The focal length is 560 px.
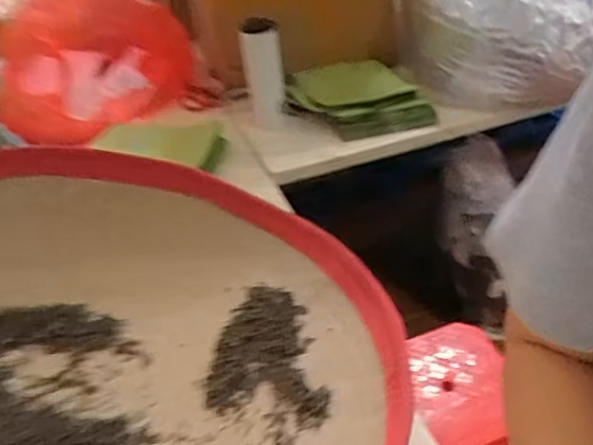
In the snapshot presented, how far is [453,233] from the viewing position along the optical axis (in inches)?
60.51

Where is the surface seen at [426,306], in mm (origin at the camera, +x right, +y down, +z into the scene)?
(371, 239, 1554)

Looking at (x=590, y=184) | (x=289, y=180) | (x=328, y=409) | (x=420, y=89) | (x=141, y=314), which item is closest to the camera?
(x=590, y=184)

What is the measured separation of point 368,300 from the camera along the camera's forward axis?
2.353 feet

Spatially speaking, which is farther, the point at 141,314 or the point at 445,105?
the point at 445,105

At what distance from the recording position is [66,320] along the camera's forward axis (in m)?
0.85

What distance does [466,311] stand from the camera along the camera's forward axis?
1536 mm

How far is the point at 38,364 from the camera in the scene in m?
0.80

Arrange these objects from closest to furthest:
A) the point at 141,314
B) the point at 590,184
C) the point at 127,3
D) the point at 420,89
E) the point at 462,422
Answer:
the point at 590,184, the point at 141,314, the point at 462,422, the point at 420,89, the point at 127,3

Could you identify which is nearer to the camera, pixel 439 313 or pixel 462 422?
pixel 462 422

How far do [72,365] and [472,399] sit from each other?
64.8 cm

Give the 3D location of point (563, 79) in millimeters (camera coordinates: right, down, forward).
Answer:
(591, -319, 1190)

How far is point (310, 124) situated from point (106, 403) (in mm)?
732

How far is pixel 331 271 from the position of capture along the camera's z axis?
2.512 ft

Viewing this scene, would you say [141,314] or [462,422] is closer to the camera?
[141,314]

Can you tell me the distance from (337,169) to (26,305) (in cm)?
59.4

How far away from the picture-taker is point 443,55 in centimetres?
121.0

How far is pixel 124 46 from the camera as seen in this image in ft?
5.12

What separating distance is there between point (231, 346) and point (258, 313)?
6.0 centimetres

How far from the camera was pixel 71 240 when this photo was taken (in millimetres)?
901

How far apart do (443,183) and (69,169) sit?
967mm

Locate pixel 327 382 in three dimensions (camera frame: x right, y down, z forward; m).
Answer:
(0.040, 0.200, 0.694)

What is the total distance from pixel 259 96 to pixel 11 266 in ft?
1.91
